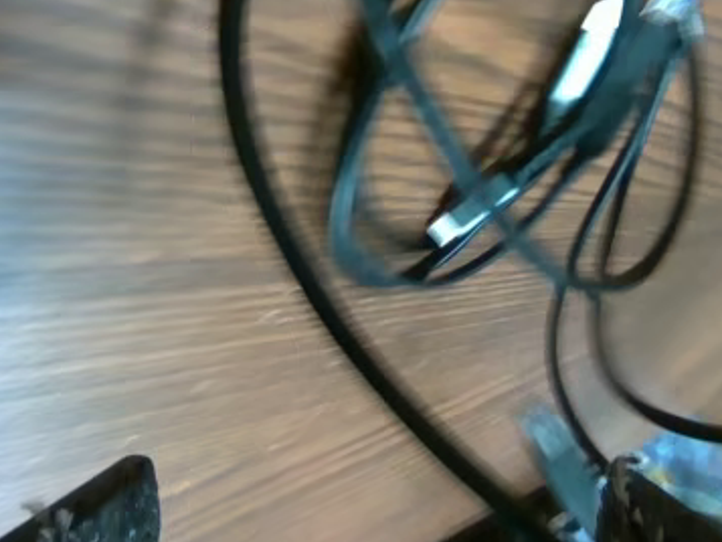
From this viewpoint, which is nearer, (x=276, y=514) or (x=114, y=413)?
(x=114, y=413)

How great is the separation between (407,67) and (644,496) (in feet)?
0.342

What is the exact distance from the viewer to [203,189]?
0.454ft

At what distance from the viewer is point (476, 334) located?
0.273 m

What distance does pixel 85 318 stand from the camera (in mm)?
143

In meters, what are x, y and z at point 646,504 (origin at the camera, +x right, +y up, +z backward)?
(0.035, -0.029, -0.080)

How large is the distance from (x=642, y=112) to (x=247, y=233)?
0.156m

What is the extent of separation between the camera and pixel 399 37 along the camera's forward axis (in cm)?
14.2

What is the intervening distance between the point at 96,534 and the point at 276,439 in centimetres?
15.4

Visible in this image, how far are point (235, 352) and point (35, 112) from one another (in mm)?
91

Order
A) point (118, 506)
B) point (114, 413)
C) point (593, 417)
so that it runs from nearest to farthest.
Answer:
point (118, 506), point (114, 413), point (593, 417)

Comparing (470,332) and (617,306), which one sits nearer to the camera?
(470,332)

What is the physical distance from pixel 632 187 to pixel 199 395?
193 millimetres

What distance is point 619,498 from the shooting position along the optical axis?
0.087 m

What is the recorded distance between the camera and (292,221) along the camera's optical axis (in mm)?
161

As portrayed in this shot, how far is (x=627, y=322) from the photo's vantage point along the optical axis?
403mm

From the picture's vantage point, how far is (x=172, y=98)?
120 mm

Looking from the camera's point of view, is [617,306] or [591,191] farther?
[617,306]

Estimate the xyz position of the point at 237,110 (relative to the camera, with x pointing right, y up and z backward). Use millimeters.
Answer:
(-24, 32, -130)

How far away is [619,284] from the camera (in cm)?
34.5

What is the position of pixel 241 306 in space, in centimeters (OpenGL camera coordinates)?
(-3.1, -0.9, -17.1)

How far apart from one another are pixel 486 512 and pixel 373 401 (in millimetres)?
305

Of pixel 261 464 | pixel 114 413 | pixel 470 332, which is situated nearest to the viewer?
pixel 114 413
